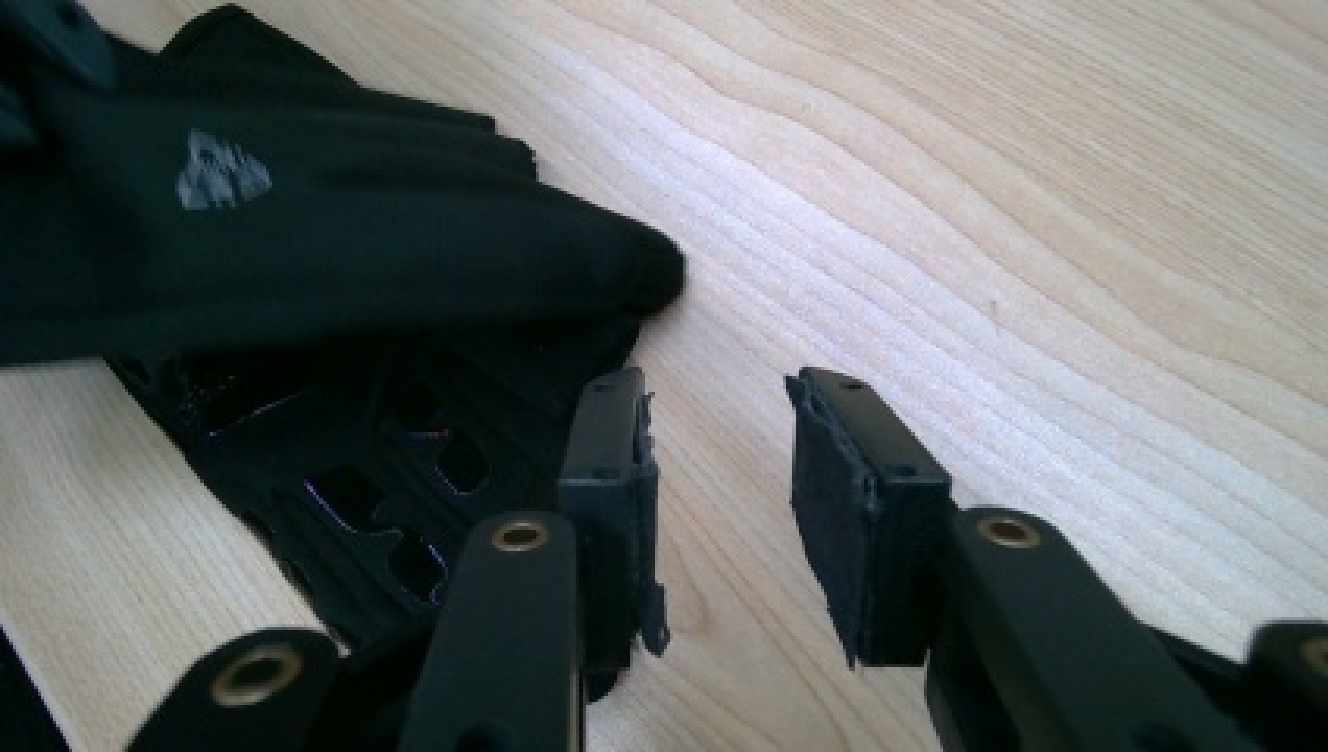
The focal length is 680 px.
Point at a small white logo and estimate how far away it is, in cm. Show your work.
Position in the image: (223, 180)
Edges: (218, 207), (234, 146)
Apparent size = √((234 - 218)² + (207 - 146)²) = 63 px
Real size ≈ 1.1 cm
Depth = focal length × real size / apparent size = 680 × 1.1 / 63 = 11.9 cm
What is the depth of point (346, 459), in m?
0.160
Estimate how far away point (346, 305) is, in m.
0.120
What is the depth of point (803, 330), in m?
0.169
